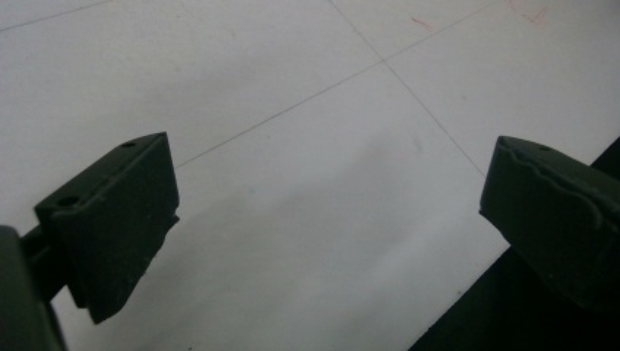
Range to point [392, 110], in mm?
I'd say 153 mm.
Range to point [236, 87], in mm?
I'd say 141 mm.
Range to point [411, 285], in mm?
I'd say 122 mm.
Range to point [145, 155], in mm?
I'd say 71 mm.
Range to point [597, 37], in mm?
I'd say 207 mm.
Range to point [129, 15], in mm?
I'd say 145 mm.
